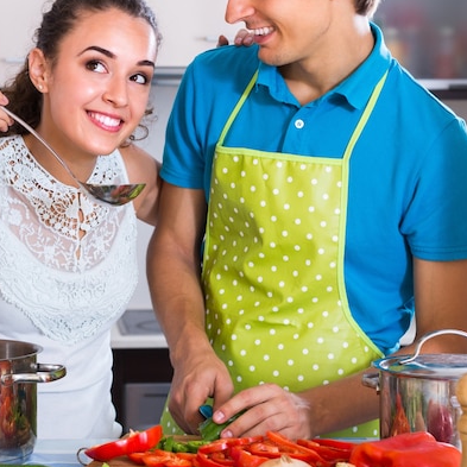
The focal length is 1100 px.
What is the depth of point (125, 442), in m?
1.30
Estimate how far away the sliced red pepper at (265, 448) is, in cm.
126.9
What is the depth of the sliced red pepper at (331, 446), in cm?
134.0
